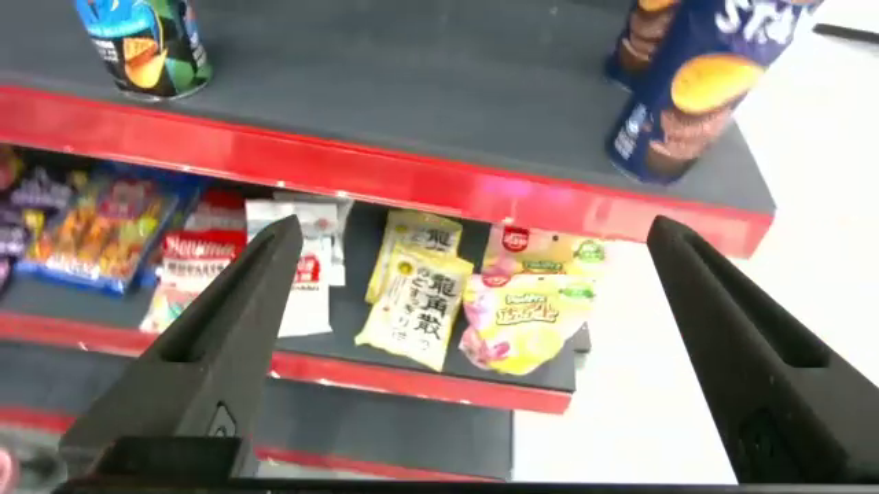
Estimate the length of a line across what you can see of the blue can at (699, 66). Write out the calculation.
Actual span ~ 6.1 cm
Opposite edges: (665, 39), (741, 100)
Span in the image = sqrt((741 - 665)**2 + (100 - 39)**2) = 97 px
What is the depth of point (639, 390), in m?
1.34
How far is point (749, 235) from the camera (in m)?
0.35
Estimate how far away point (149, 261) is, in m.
0.70
